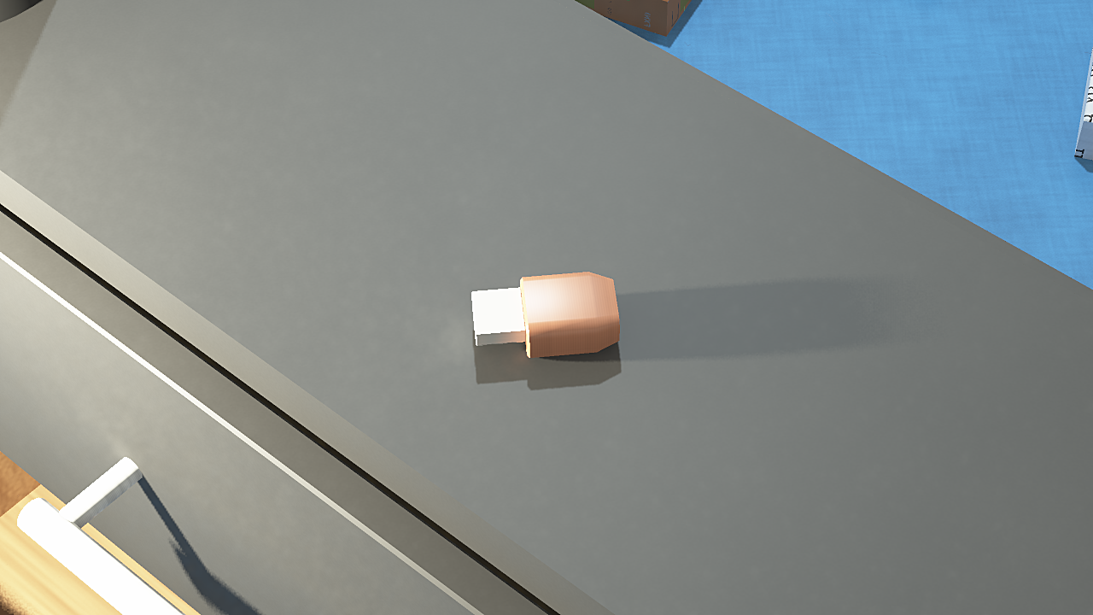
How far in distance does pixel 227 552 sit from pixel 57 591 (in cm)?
26.9

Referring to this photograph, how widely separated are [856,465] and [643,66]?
149mm

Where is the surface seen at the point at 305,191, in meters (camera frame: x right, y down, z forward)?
(-0.066, -0.032, 0.550)

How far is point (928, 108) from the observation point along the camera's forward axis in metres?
1.030

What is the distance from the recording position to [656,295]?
52.4cm

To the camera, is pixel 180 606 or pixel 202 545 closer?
pixel 202 545

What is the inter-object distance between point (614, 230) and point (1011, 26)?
1.940 feet

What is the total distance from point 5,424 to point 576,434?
247 mm

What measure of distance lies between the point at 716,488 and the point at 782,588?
3.2cm

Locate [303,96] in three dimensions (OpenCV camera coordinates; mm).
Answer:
(-69, -60, 575)

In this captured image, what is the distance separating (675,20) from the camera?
3.514ft

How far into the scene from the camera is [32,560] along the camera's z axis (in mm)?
837

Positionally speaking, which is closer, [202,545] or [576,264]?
[576,264]

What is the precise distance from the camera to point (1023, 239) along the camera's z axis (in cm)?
97.1

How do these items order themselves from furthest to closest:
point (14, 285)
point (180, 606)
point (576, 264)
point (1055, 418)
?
point (180, 606)
point (14, 285)
point (576, 264)
point (1055, 418)

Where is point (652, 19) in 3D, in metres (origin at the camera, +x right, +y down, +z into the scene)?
(0.056, -0.152, 1.063)

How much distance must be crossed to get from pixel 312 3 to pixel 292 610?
0.585 ft

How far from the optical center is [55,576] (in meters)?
0.831

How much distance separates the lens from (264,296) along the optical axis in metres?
0.526

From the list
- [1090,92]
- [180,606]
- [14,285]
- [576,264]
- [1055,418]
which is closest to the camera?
[1055,418]

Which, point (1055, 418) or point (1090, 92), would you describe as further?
point (1090, 92)

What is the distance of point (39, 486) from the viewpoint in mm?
861

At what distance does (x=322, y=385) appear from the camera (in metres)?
0.507
